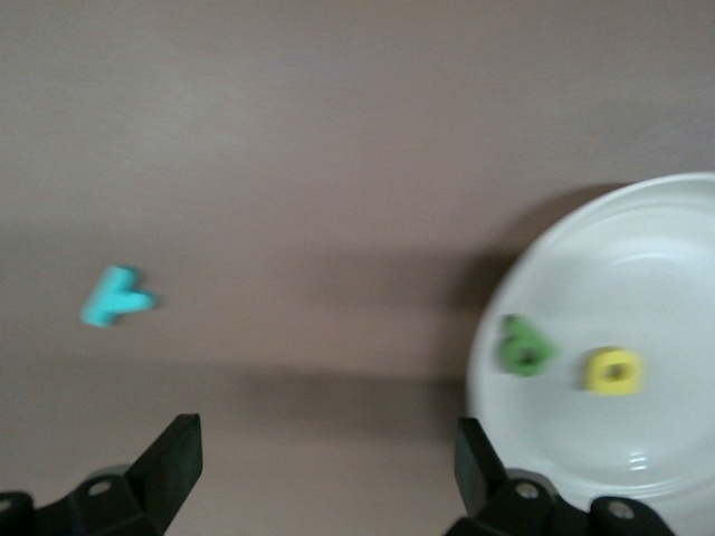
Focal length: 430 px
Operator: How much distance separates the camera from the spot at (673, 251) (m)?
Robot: 0.220 meters
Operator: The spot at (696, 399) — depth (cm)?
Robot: 23.6 centimeters
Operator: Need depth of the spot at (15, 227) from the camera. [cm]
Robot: 21.8 centimeters
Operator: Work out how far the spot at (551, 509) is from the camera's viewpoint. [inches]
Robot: 3.9 inches
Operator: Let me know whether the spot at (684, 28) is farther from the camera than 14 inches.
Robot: No
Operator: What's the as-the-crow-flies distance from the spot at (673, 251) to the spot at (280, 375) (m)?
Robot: 0.215 meters
